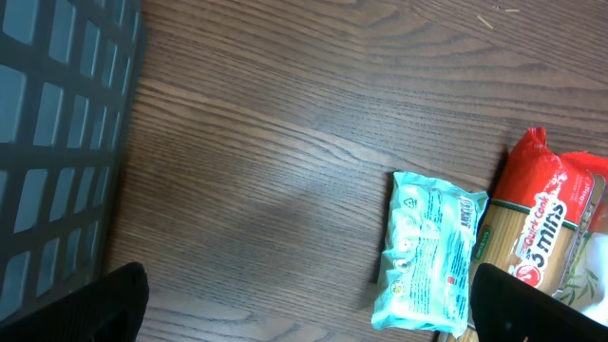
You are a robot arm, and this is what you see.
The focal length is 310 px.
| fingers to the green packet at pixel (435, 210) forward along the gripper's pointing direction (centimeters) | 14 |
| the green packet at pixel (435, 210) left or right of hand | right |
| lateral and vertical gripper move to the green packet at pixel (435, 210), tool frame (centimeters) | right 11; down 7 |
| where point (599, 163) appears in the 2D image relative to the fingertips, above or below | above |
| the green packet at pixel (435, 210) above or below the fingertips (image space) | above |
